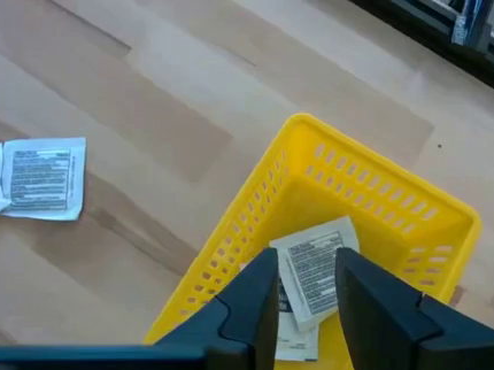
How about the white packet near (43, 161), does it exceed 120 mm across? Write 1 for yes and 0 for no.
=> 0
